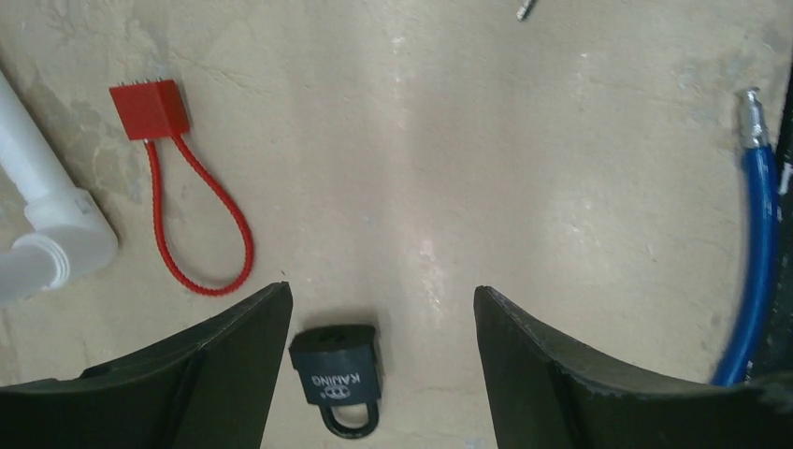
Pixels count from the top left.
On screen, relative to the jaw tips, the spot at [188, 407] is lower.
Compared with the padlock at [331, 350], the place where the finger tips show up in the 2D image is higher.
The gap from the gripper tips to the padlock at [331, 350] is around 12.4 cm.
